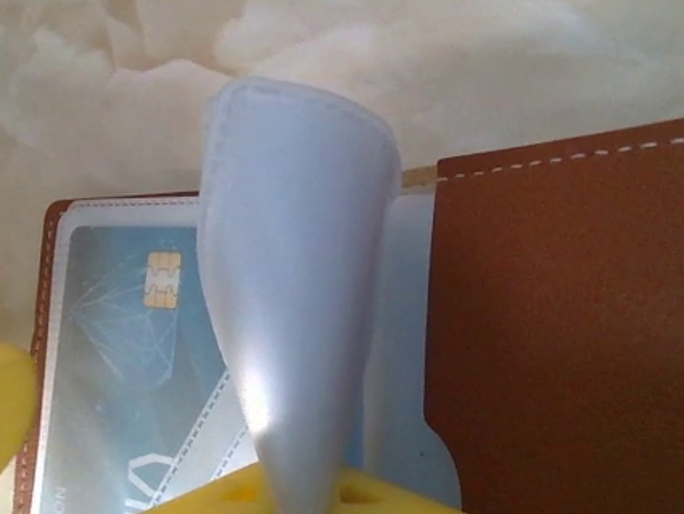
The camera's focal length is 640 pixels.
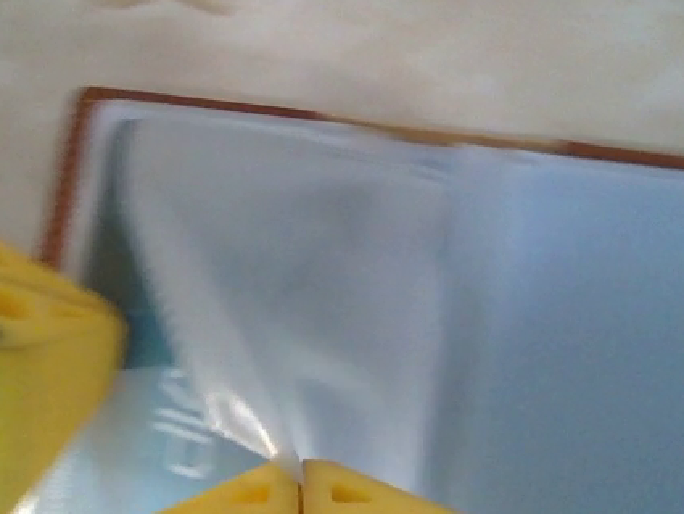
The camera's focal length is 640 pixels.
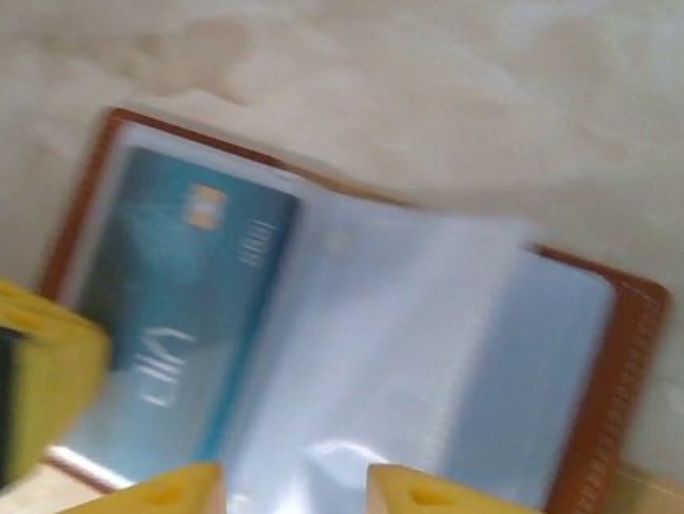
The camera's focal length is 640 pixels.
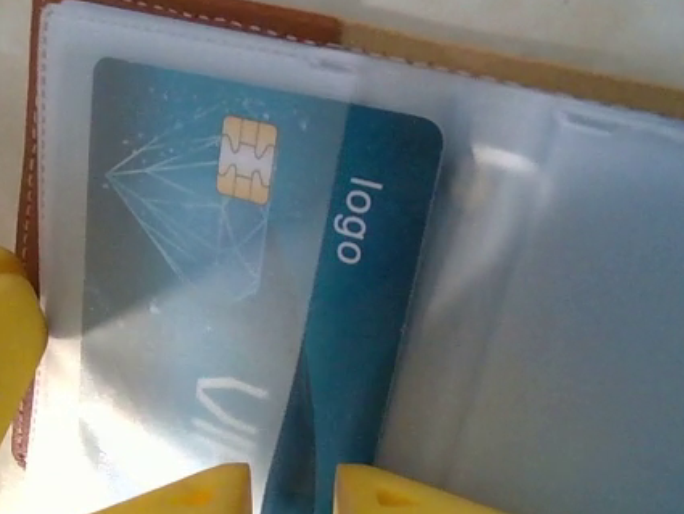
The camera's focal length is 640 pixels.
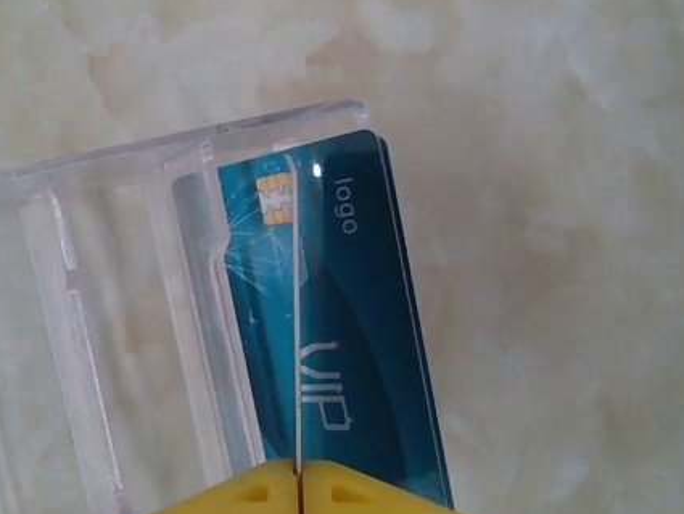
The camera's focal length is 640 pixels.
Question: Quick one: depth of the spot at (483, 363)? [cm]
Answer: 20.8

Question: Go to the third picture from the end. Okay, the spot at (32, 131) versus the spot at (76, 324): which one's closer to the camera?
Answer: spot at (76, 324)

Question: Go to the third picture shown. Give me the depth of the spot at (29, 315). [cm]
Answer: 14.6

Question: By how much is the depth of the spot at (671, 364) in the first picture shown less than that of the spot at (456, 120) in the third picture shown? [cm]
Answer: 7.4

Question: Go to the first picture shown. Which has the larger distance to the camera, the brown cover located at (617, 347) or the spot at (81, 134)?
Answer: spot at (81, 134)

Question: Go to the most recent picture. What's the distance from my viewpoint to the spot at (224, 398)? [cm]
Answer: 18.7

